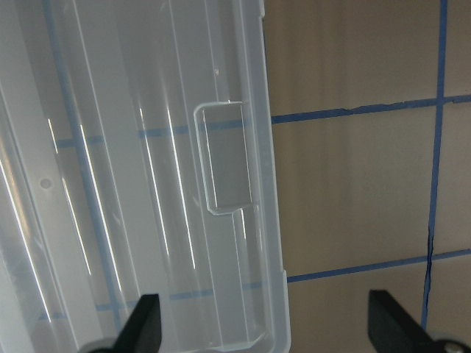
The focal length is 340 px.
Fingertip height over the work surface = 30cm
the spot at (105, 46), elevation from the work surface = 0cm
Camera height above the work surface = 44cm
